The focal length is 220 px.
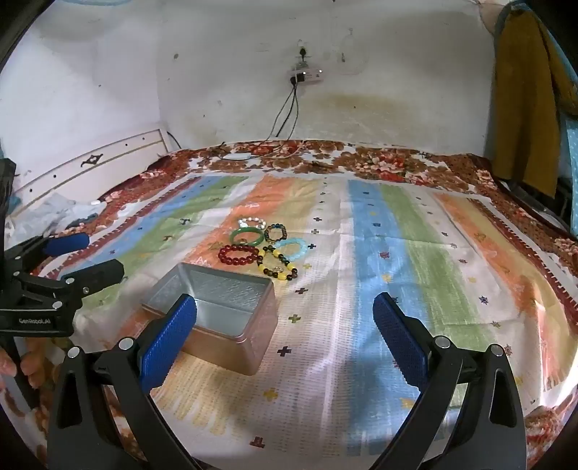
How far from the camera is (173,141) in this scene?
124.5 cm

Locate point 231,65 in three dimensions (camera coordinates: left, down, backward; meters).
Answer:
(0.322, -0.964, -0.948)

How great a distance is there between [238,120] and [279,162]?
43.0cm

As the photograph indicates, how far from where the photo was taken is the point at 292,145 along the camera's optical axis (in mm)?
1097

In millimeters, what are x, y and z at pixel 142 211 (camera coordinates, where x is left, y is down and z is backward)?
(480, -83, -619)

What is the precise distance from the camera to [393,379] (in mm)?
186

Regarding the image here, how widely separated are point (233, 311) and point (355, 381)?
7.12 inches

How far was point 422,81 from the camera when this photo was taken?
78.1 cm

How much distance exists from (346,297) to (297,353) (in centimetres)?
11.7

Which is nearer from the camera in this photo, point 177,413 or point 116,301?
point 177,413

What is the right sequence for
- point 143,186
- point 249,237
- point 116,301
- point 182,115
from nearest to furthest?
point 116,301 → point 249,237 → point 143,186 → point 182,115

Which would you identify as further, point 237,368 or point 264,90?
point 264,90

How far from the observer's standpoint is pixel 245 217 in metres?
0.548

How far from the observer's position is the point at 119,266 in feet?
0.415

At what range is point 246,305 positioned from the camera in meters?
0.277

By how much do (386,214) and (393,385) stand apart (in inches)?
17.53

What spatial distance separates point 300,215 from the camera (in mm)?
542

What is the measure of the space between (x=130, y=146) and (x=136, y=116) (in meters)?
0.215

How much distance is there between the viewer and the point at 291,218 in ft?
1.740

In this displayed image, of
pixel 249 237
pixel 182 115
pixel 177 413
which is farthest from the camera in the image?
pixel 182 115

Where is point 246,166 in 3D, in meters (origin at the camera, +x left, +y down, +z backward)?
(0.193, -0.330, -0.990)

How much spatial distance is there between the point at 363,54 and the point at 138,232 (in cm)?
122.8

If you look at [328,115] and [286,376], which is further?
[328,115]
